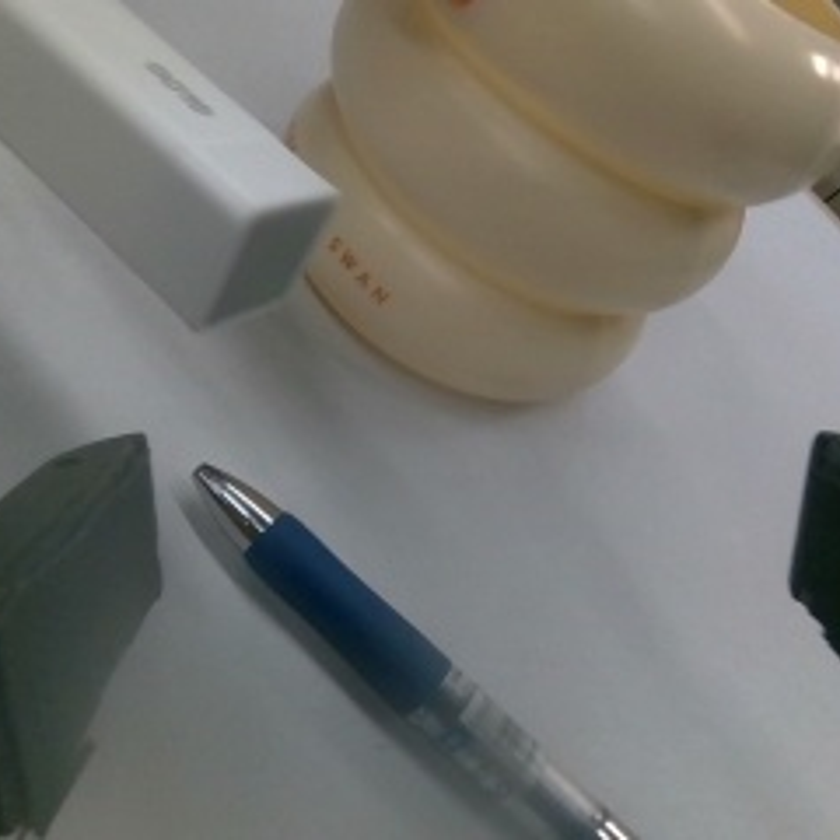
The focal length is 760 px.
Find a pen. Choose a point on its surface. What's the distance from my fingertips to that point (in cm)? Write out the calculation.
Where the fingertips would meet: at (468, 463), depth ≈ 11.2 cm
Pen: at (376, 638), depth ≈ 12.4 cm
Ahead = object depth - fingertip depth = 12.4 - 11.2 = 1.2 cm
Right of the fingertips ≈ -1.4 cm
Down from the fingertips ≈ 2.9 cm
Total distance = √(ahead² + right² + down²) = √(1.2² + (-1.4)² + 2.9²) = 3.4 cm
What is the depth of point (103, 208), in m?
0.090
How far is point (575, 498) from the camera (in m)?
0.182
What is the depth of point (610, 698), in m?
0.152
